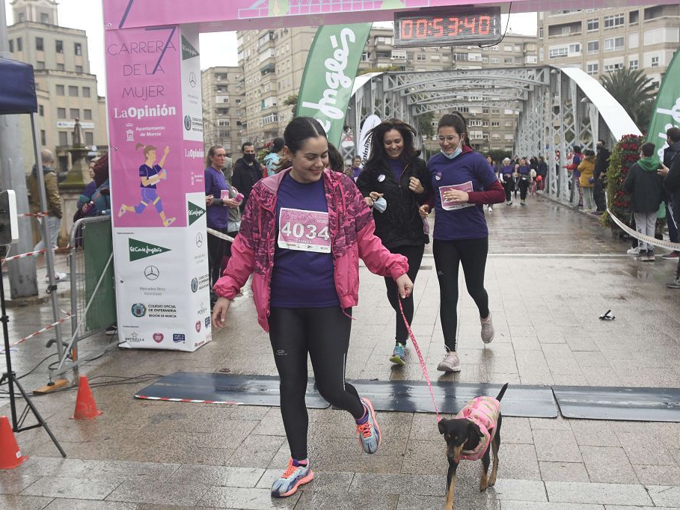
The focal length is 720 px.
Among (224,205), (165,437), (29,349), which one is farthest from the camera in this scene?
(224,205)

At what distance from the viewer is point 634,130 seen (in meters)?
18.4

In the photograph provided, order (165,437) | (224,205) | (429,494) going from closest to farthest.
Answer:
(429,494) → (165,437) → (224,205)

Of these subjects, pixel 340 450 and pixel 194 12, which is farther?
pixel 194 12

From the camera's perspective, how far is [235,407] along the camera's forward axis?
5053mm

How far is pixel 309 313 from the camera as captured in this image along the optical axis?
3.68 m

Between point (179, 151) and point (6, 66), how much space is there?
5.37 feet

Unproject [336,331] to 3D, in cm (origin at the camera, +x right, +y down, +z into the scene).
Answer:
(-2, 39, 369)

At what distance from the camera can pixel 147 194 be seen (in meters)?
6.64

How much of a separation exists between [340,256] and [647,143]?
9321 millimetres

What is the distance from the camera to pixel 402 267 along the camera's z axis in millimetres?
3817

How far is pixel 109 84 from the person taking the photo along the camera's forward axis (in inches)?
259

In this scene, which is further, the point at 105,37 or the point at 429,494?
the point at 105,37

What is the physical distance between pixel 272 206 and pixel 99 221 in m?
3.52

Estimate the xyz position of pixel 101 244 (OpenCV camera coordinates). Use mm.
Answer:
(-2230, -94, 6697)

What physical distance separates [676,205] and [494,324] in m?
3.72

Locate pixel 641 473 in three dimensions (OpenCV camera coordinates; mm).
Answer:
(1592, 1156, 3793)

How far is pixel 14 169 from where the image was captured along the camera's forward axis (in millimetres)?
9481

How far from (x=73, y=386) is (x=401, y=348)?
8.75 ft

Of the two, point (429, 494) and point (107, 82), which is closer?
point (429, 494)

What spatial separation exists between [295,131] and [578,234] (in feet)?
45.9

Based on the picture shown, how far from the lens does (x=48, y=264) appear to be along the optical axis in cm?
582

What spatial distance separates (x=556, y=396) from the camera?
507 cm
